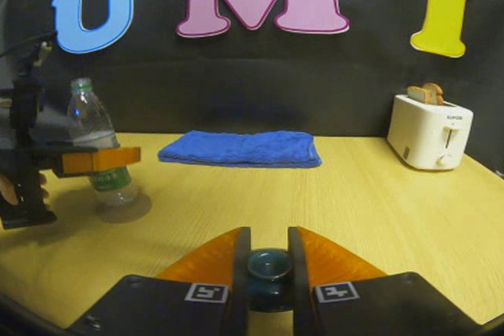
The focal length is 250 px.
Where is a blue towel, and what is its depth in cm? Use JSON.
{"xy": [278, 149], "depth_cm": 57.0}
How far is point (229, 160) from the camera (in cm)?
52.8
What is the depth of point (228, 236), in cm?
12.7
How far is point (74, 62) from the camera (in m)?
0.538
